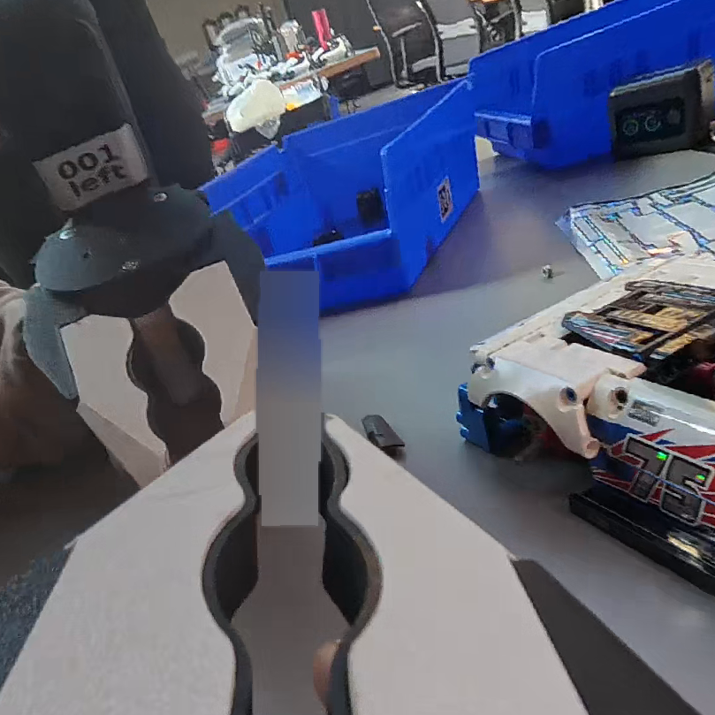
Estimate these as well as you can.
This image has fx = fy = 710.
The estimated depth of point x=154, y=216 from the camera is 29.2 centimetres.
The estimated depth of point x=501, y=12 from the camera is 495.5 centimetres.
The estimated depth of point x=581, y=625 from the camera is 8.3 centimetres.
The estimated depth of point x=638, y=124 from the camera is 67.7 centimetres.
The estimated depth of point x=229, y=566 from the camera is 9.3 centimetres.
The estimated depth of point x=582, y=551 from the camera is 24.9 centimetres.
